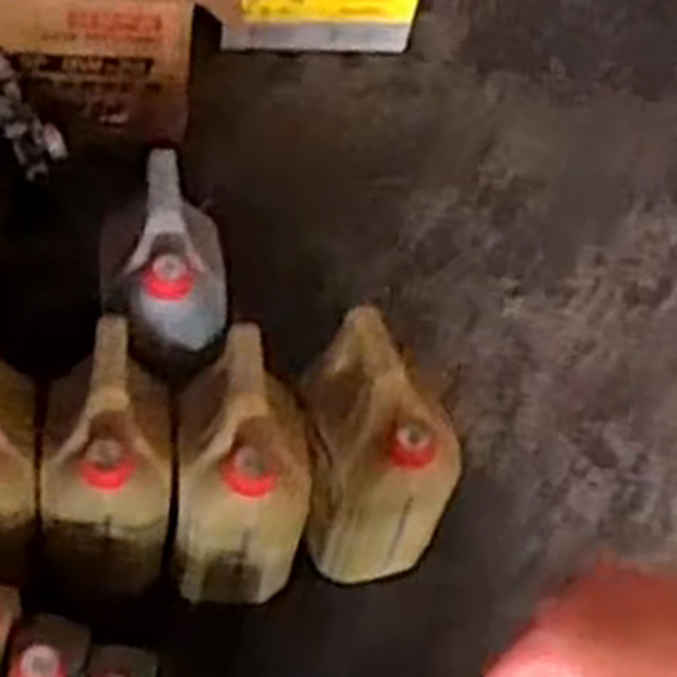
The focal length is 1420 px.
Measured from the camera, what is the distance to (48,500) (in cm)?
131.7

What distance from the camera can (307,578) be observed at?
4.987 feet

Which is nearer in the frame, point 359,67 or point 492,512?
point 492,512

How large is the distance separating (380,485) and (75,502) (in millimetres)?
297

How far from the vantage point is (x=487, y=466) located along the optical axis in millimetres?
1615

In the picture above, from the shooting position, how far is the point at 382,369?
51.96 inches

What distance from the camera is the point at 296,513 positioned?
1.305m

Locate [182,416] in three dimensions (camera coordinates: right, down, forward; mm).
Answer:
(-150, 75, 1352)

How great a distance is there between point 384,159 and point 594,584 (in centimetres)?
132.6

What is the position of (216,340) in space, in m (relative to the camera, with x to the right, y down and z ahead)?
(-0.122, 0.002, 1.404)

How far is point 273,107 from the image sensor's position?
1889mm

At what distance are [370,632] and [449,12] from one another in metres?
0.887

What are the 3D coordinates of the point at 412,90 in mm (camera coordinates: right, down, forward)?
(100, -335, 1918)

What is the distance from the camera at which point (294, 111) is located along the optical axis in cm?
188.2

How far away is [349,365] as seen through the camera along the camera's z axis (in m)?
1.330

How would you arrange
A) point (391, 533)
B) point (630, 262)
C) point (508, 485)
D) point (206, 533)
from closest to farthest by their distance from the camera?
point (206, 533) < point (391, 533) < point (508, 485) < point (630, 262)

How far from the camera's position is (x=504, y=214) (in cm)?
182.6

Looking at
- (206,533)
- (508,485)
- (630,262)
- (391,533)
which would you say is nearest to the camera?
(206,533)

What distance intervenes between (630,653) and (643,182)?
4.644 feet

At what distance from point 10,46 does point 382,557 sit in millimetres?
707

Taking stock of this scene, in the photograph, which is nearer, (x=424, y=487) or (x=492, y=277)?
(x=424, y=487)

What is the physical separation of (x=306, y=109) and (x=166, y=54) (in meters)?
0.276

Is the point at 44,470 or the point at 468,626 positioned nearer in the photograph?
the point at 44,470
